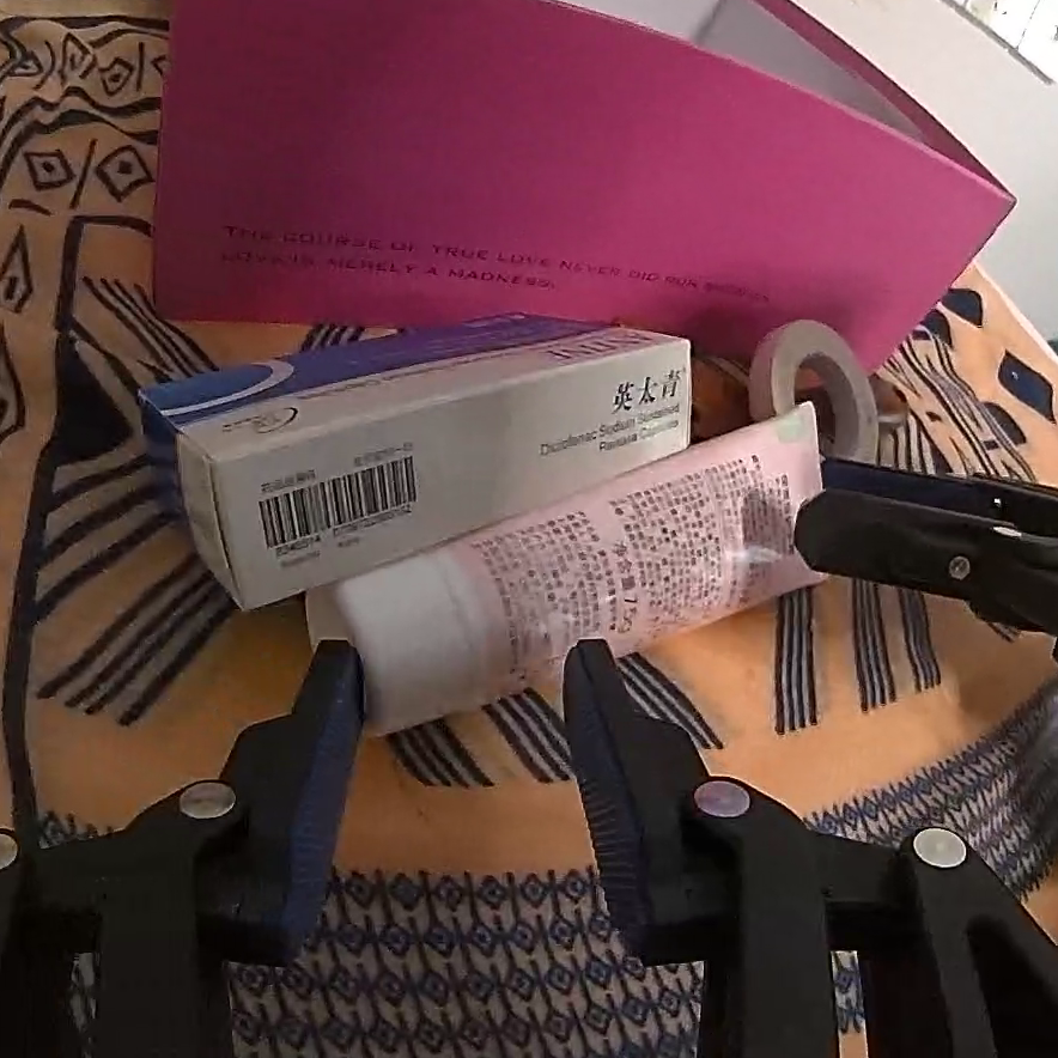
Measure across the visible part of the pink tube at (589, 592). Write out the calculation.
True size ≈ 2.9 cm
Edges: (555, 504), (608, 642)
Size in pixels = √((608 - 555)² + (642 - 504)²) = 148 px
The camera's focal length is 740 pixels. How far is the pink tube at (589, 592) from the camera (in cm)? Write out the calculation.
Depth = focal length × true size / size in pixels = 740 × 2.9 / 148 = 14.5 cm
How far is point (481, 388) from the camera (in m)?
0.126
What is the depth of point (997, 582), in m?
0.122
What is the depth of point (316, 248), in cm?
18.5
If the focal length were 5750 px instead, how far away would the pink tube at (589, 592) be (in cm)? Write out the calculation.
Depth = focal length × true size / size in pixels = 5750 × 2.9 / 148 = 112.7 cm
